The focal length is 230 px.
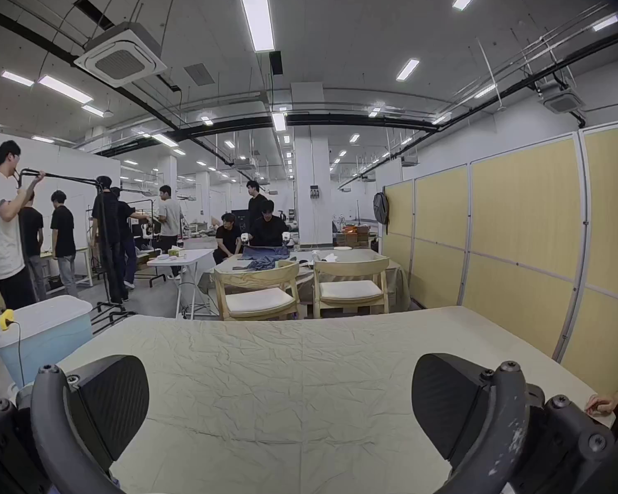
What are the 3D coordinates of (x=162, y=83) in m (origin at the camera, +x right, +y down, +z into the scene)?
(-4.086, -4.787, 4.721)

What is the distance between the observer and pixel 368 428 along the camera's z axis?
48.5 cm

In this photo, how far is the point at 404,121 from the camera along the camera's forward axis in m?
6.00

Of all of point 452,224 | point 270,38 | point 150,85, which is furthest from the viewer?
point 150,85

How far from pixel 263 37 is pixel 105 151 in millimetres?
7070

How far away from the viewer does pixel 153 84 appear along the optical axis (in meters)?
4.65

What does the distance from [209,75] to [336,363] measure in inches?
288.88

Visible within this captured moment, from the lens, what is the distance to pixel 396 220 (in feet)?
9.76

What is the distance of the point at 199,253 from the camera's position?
77.38 inches

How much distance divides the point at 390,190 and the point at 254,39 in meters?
2.77

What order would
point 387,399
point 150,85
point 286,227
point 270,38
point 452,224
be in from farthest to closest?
point 150,85, point 286,227, point 270,38, point 452,224, point 387,399

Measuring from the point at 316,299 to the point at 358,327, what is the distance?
2.037ft

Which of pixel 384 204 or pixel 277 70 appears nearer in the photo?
pixel 384 204

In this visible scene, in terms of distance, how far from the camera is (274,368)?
2.521 feet

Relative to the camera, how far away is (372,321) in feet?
3.72

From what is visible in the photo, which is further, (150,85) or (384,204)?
(150,85)

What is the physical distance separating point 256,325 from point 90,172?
631.5cm

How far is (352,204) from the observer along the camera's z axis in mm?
7904

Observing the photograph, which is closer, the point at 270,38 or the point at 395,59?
the point at 270,38

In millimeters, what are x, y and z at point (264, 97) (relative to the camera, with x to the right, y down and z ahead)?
(-1110, -4023, 5350)

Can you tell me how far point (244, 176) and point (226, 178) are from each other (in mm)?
649

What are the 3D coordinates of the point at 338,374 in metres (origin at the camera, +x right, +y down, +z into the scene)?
(0.111, 0.438, 0.729)

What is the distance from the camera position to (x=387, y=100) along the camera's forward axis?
7.05 m
